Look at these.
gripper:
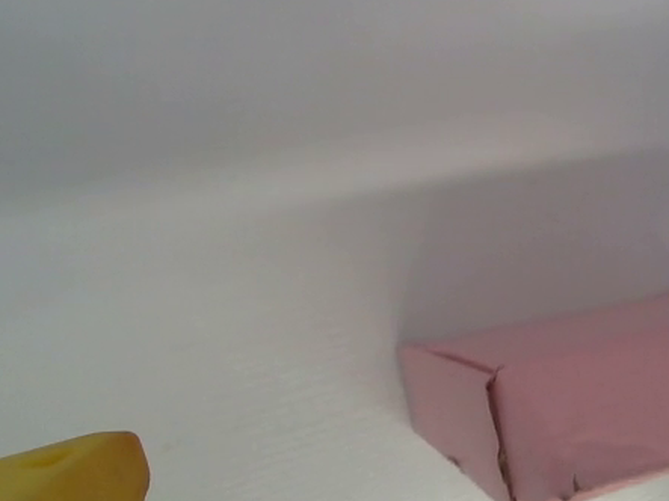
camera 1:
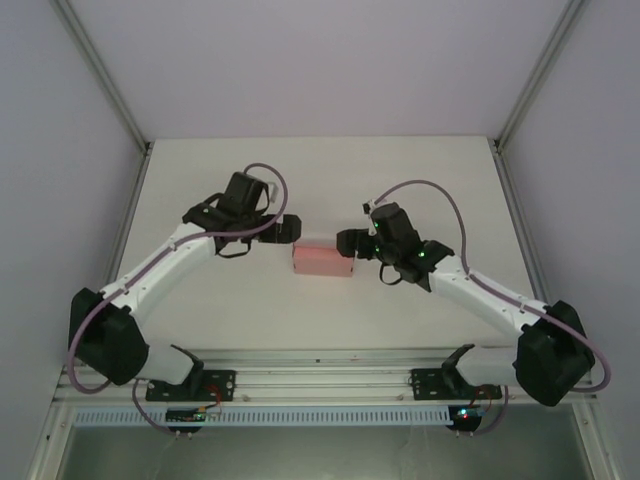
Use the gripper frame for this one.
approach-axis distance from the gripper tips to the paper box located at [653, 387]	0.06 m
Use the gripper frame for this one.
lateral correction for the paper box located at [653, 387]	right: 0.06 m
